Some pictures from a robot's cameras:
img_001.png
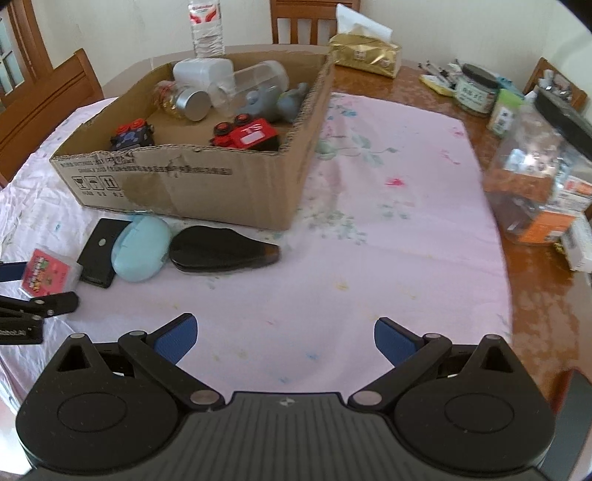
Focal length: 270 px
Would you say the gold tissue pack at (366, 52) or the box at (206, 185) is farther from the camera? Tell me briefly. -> The gold tissue pack is further.
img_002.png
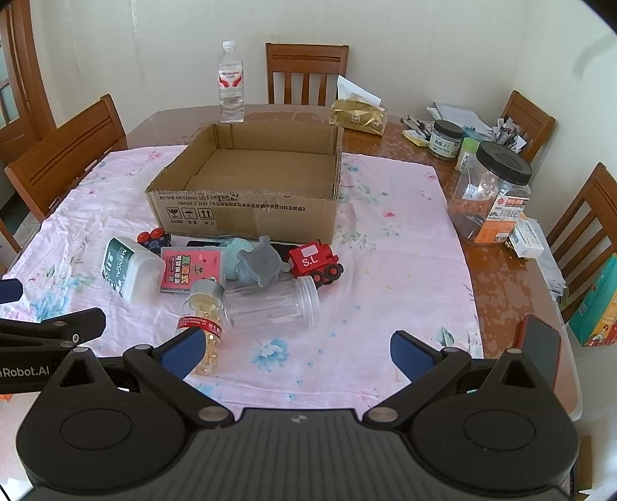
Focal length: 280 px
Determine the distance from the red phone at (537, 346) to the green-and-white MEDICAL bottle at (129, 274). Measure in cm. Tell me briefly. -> Estimated: 49.8 cm.
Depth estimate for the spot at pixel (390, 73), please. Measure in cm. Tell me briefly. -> Its depth is about 113.0 cm.
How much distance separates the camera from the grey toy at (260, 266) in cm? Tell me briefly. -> Close to 27.1 cm.
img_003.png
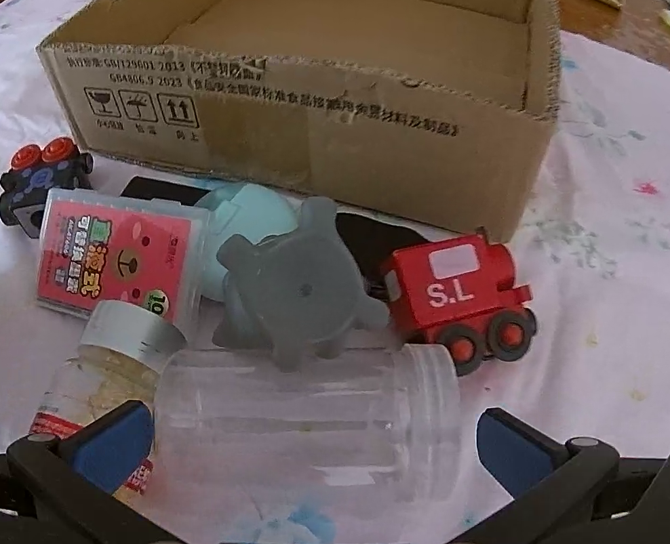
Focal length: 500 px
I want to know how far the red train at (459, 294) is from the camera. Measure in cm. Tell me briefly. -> Estimated at 17.6 cm.
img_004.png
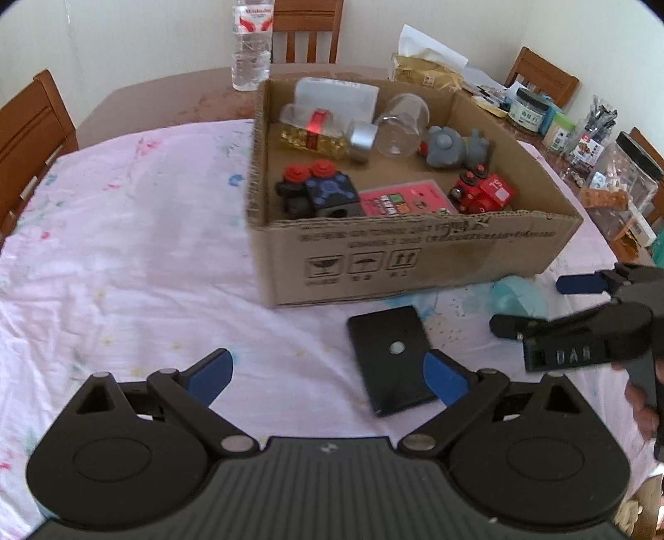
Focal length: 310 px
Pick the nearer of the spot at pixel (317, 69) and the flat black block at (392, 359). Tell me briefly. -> The flat black block at (392, 359), I think.
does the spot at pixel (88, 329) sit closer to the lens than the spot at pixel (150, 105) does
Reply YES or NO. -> YES
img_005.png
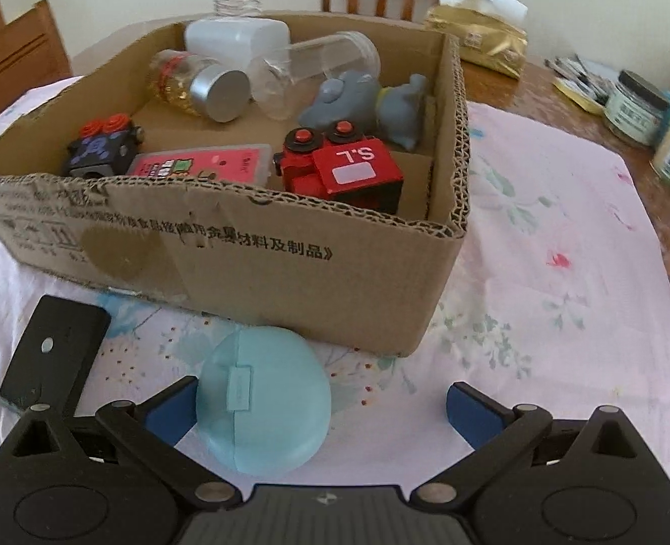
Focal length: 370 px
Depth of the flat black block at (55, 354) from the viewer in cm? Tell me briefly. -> Around 14.0 cm.
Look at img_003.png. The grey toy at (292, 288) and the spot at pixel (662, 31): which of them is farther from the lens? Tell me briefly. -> The spot at pixel (662, 31), it's more distant.
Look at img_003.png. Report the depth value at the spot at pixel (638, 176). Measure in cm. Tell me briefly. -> About 26.7 cm from the camera.
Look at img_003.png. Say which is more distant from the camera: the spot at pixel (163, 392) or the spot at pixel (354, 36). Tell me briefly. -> Looks like the spot at pixel (354, 36).
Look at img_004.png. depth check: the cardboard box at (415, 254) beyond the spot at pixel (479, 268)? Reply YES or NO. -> NO
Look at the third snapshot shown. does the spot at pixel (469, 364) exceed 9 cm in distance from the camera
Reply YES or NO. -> YES
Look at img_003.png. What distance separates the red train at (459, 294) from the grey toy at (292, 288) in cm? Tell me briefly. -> 6.6 cm or so.
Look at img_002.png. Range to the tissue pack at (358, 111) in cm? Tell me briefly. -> Close to 59.4 cm.
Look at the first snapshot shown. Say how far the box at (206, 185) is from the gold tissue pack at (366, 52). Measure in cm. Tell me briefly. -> roughly 41.7 cm
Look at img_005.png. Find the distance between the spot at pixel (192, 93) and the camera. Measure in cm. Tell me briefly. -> Depth: 22.0 cm.
